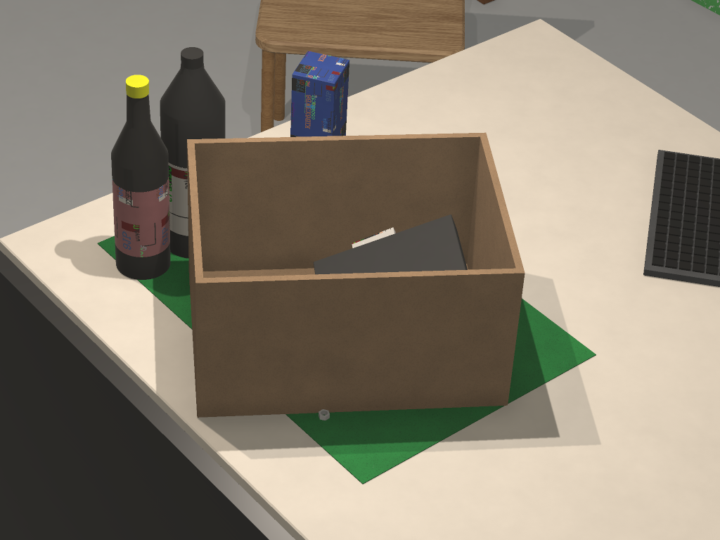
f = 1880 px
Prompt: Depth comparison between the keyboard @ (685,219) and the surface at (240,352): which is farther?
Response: the keyboard @ (685,219)

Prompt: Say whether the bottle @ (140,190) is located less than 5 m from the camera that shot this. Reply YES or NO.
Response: YES

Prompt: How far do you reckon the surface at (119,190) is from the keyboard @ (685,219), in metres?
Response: 0.83 m

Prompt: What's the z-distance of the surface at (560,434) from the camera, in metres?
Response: 2.39 m

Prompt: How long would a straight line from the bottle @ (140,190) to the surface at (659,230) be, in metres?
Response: 0.75 m

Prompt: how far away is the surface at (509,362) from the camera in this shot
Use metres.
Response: 2.38 m

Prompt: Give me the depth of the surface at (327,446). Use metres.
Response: 2.35 m

